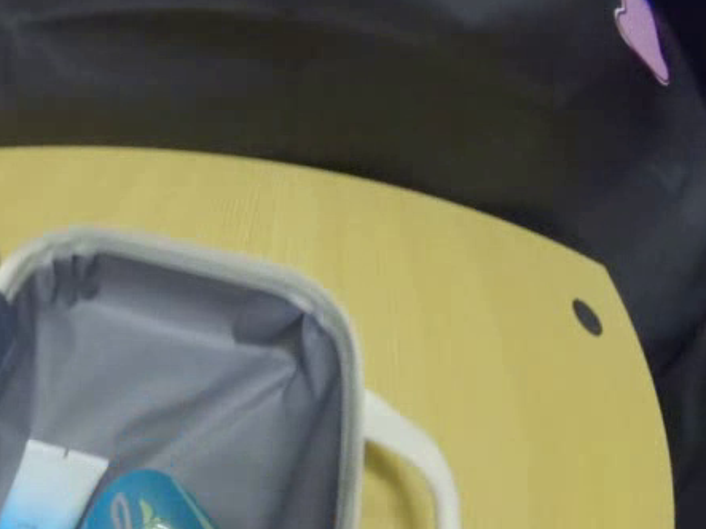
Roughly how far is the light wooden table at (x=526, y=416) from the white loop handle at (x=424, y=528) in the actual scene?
About 5.0 in, straight-line.
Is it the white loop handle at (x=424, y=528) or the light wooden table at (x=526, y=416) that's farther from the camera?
The light wooden table is the farther one.
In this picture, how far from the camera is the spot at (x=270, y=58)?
I'd say 21.5 in.
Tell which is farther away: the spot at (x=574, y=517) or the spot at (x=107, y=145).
I think the spot at (x=107, y=145).
